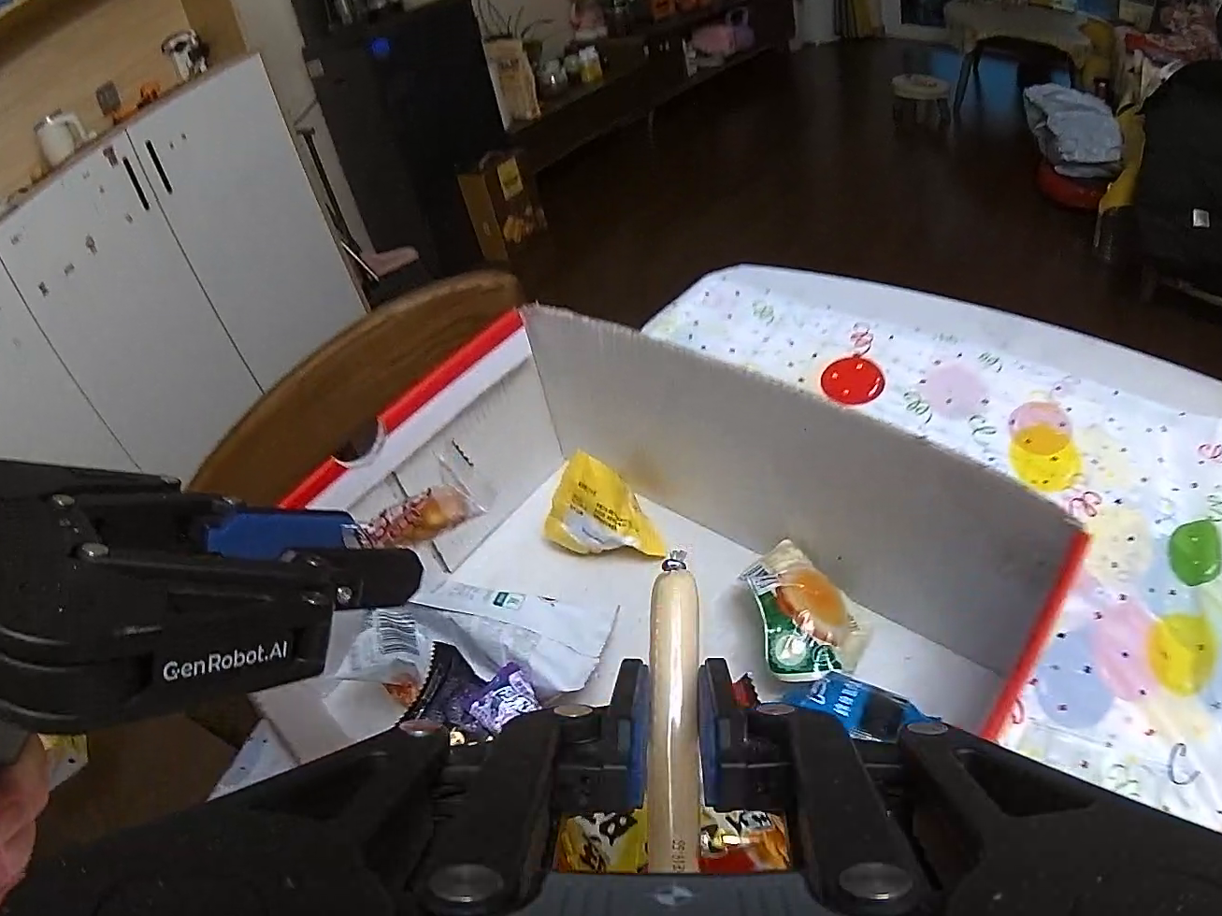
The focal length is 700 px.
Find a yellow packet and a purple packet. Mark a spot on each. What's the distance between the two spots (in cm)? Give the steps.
Yellow packet: at (596, 522), depth ≈ 33.8 cm
Purple packet: at (493, 695), depth ≈ 27.0 cm
Gap in the image plane ≈ 7.7 cm
Depth gap = 33.8 - 27.0 = 6.8 cm
Total distance = sqrt(gap in the image plane^2 + depth gap^2) = sqrt(7.7^2 + 6.8^2) = 10.3 cm
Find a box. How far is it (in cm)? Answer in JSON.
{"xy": [773, 485], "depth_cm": 30.4}
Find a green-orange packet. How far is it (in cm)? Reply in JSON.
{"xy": [806, 616], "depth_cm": 28.0}
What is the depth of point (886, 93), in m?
2.823
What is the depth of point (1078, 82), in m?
2.283
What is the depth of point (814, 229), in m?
1.974
